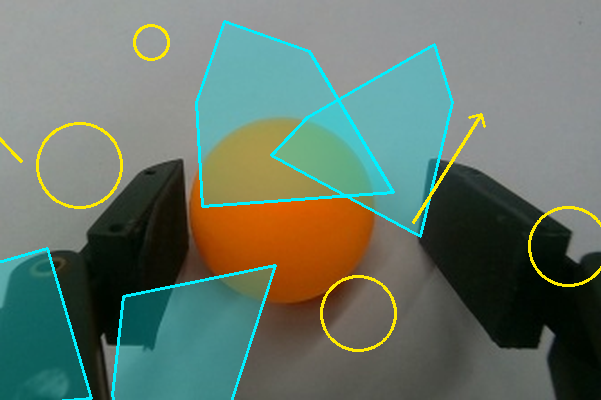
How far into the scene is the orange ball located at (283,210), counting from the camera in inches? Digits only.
2.8
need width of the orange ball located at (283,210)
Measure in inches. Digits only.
1.5
